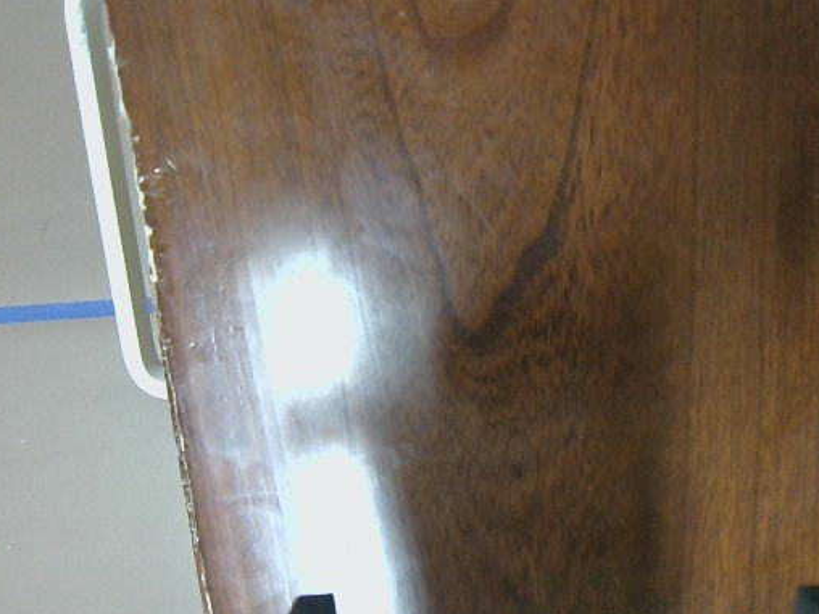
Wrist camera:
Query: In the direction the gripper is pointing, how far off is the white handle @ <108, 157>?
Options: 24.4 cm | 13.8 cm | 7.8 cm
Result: 13.8 cm
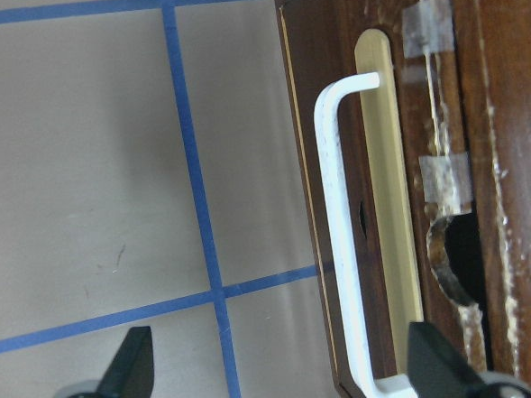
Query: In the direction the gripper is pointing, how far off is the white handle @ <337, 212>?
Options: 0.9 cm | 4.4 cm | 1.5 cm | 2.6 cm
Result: 4.4 cm
